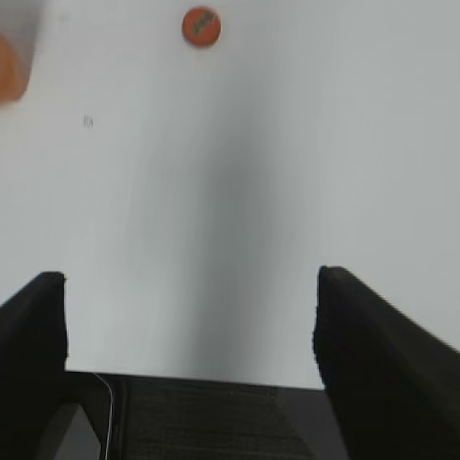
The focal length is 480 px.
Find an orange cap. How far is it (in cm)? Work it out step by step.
Pixel: (202, 23)
Edge pixels: (182, 26), (220, 26)
Span in the image = 220 − 182 = 38 px
Real span ≈ 2.8 cm
Depth = focal length × real span ÷ span in the image = 480 × 2.8 ÷ 38 = 35.4 cm
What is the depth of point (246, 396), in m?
1.106
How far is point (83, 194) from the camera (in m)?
0.358
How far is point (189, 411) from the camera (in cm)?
109.9
